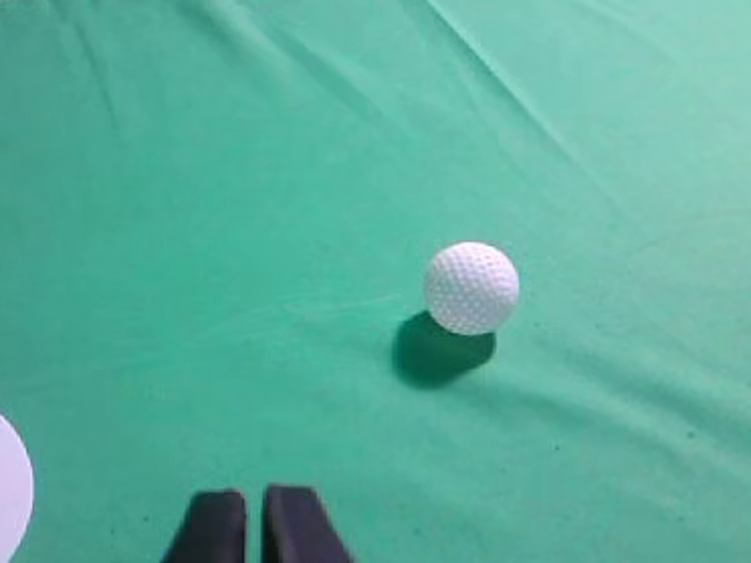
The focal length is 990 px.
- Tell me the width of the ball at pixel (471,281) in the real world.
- 38 millimeters
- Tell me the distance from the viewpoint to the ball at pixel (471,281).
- 408 millimeters
